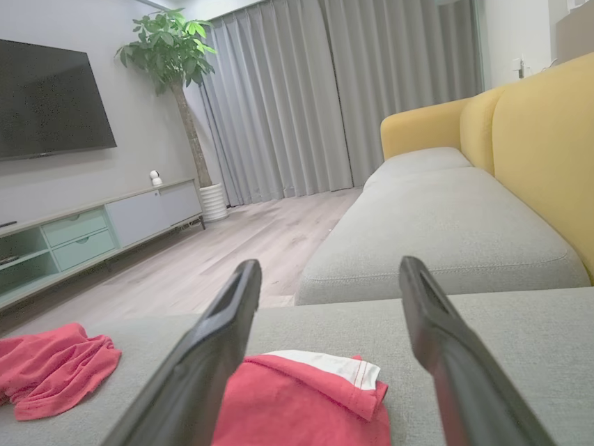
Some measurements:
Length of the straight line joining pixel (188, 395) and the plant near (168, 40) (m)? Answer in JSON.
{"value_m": 3.76}
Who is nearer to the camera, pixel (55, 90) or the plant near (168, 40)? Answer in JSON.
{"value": "pixel (55, 90)"}
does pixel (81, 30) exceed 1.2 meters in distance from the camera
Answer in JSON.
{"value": true}
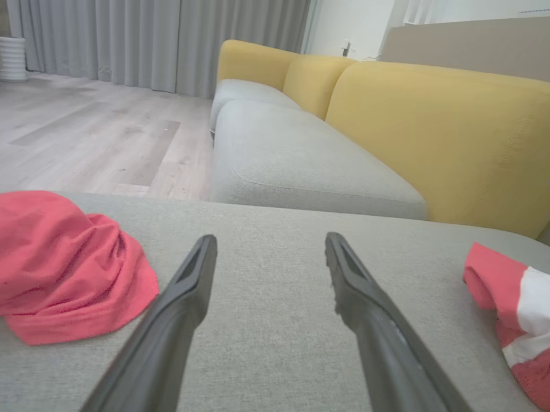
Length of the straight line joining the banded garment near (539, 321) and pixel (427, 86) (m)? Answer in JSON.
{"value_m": 0.90}
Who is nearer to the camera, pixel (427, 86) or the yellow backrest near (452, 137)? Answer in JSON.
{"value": "yellow backrest near (452, 137)"}
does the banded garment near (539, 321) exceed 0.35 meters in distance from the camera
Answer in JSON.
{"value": false}
